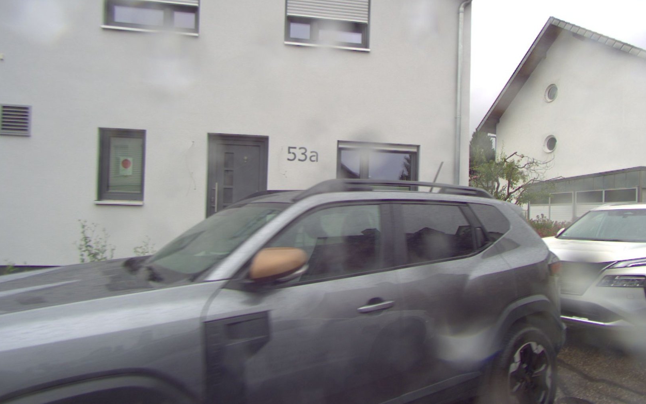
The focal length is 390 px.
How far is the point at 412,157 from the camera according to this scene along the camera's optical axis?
24.8 ft

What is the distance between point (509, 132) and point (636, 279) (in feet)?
81.9

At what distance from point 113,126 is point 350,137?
4091mm

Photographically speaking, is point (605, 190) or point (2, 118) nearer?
point (2, 118)

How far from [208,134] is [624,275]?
627 cm

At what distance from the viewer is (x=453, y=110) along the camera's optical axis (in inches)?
297

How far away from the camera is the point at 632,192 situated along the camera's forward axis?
15.8 m

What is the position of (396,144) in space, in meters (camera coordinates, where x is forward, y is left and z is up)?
(7.51, -1.40, 1.04)

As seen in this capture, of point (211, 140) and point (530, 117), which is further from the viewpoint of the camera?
point (530, 117)

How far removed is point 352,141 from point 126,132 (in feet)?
13.1

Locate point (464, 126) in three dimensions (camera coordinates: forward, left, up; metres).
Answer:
(7.59, -2.72, 1.40)

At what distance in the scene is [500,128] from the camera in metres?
27.5

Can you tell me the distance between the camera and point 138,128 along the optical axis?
680 cm

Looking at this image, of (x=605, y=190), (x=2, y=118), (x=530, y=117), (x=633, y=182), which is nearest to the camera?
(x=2, y=118)

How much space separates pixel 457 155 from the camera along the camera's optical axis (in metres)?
7.58

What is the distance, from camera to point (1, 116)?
21.1 feet

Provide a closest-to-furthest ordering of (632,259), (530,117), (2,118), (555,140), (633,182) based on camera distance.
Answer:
1. (632,259)
2. (2,118)
3. (633,182)
4. (555,140)
5. (530,117)

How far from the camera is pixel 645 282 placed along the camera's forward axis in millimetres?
3955

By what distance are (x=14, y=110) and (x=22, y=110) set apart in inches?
4.2

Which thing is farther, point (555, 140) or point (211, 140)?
point (555, 140)

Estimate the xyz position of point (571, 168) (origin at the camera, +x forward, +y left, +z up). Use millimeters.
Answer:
(21814, -13764, 1771)

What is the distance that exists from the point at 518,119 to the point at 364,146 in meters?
22.4

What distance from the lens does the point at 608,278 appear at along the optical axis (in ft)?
13.6
